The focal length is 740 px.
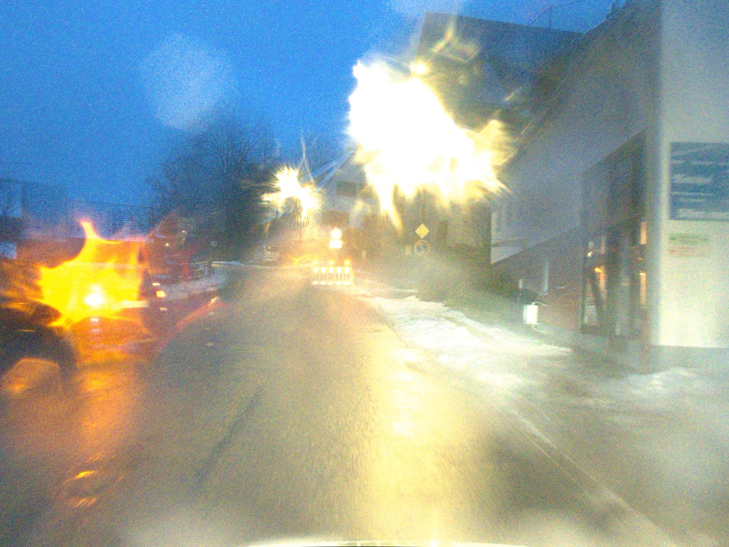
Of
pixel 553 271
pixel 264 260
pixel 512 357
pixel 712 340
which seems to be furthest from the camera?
pixel 264 260

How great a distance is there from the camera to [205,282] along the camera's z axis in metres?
34.3

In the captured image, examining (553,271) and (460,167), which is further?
(460,167)

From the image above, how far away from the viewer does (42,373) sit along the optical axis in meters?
10.4

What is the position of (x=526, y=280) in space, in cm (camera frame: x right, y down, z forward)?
(452, 19, 2053)

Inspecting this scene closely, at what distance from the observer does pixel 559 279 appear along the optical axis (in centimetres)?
1667

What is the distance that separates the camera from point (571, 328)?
1564 cm

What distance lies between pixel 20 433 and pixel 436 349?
27.7ft

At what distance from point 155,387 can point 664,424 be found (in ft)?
19.1

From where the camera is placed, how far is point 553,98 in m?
14.7

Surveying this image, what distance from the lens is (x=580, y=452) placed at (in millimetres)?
6233

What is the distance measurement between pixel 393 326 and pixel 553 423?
11.0 meters

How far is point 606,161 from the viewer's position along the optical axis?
13.2 m

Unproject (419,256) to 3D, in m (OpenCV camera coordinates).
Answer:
(2.12, -0.61, 28.51)

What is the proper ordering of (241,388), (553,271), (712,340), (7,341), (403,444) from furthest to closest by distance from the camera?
(553,271)
(7,341)
(712,340)
(241,388)
(403,444)

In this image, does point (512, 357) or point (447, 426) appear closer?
point (447, 426)

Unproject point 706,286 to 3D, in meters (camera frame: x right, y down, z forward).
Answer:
(4.72, 0.16, 10.18)

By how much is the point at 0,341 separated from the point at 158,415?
717 cm

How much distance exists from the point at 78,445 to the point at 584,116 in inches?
463

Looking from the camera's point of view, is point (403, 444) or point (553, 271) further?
point (553, 271)

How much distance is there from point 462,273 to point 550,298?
7565 mm

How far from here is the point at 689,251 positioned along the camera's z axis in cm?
1020

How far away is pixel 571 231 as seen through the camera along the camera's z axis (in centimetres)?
1556
